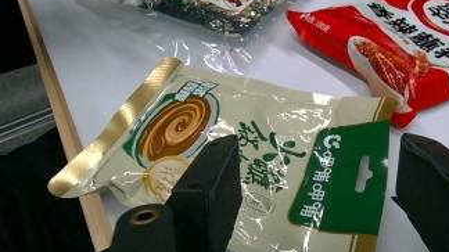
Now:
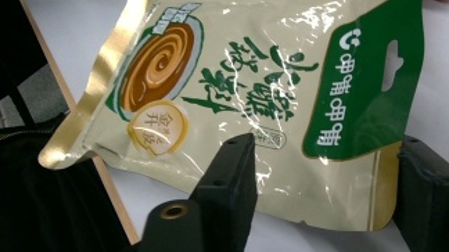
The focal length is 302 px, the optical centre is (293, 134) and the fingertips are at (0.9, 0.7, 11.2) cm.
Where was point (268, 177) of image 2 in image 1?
[257, 235]
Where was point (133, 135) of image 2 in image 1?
[147, 180]
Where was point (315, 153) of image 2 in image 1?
[297, 221]
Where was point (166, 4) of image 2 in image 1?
[188, 78]
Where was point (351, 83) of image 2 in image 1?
[330, 175]
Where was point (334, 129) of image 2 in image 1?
[314, 206]
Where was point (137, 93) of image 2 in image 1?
[156, 146]
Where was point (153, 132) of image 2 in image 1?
[165, 181]
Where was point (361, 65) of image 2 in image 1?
[338, 164]
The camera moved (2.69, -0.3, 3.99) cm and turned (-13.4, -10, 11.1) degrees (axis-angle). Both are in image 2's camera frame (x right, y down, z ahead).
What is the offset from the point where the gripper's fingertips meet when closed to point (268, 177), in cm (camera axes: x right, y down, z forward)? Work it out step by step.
Same point in image 1: (257, 235)
Lens distortion: small
With the camera's turn undone = (257, 235) rotated by (13.4, 10, -11.1) degrees = (323, 161)
Parallax in x = 323 − 268 = 55 px
Pixels from centre = 323 − 293 = 30 px
Depth = (focal length × move right − pixels from centre × move ahead) / parallax = (302 × 2.69 − 30 × 3.99) / 55 = (812.38 − 119.7) / 55 = 692.68 / 55 = 12.6 cm
Right of the camera = (x − centre x) × depth / focal length = (268 − 293) × 12.6 / 302 = -1.0 cm
Down from the camera = (y − centre y) × depth / focal length = (177 − 134) × 12.6 / 302 = 1.8 cm
Offset = (right, down, depth) − fingertips = (-1.0, 1.8, 12.6) − (0.9, 0.7, 11.2) = (-1.9, 1.1, 1.4) cm
Between the fingers? maybe
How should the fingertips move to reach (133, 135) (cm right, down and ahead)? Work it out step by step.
Same point in image 1: (147, 180)
Lens distortion: small
With the camera's turn undone = (147, 180) rotated by (13.4, 10, -11.1) degrees = (213, 129)
Parallax in x = 213 − 133 = 80 px
Pixels from centre = 213 − 293 = -80 px
Depth = (focal length × move right − pixels from centre × move ahead) / parallax = (302 × 2.69 − (-80) × 3.99) / 80 = (812.38 − (-319.2)) / 80 = 1131.58 / 80 = 14.1 cm
Right of the camera = (x − centre x) × depth / focal length = (133 − 293) × 14.1 / 302 = -7.5 cm
Down from the camera = (y − centre y) × depth / focal length = (135 − 134) × 14.1 / 302 = 0.0 cm
Offset = (right, down, depth) − fingertips = (-7.5, 0.0, 14.1) − (0.9, 0.7, 11.2) = (-8.4, -0.7, 2.9) cm
Between the fingers? no
